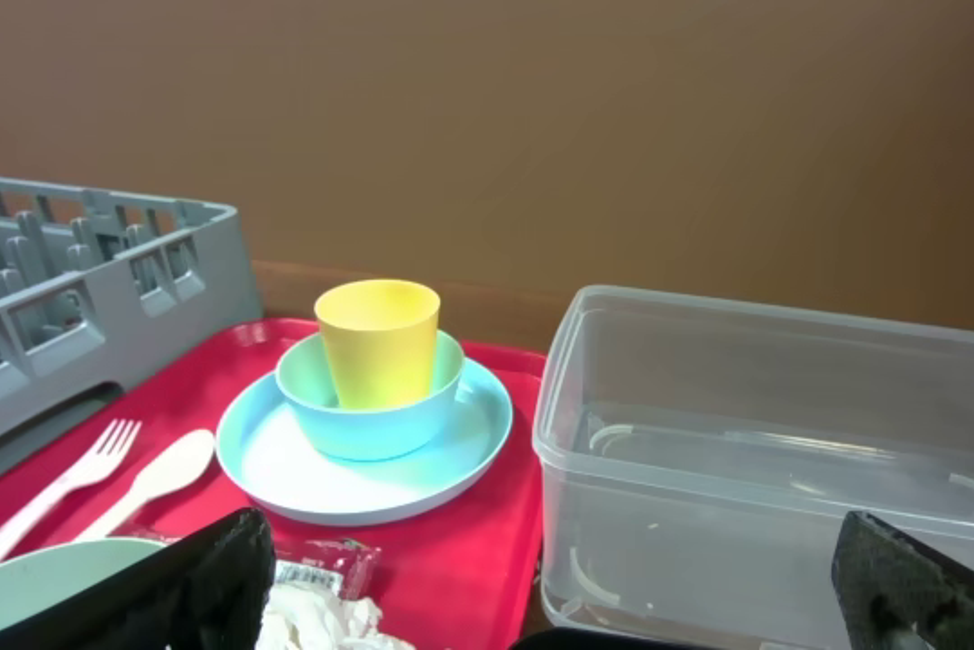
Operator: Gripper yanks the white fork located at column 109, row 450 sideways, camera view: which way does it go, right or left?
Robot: right
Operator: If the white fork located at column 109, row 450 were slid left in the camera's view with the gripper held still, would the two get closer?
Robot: no
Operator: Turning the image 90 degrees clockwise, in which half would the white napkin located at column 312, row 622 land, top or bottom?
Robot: top
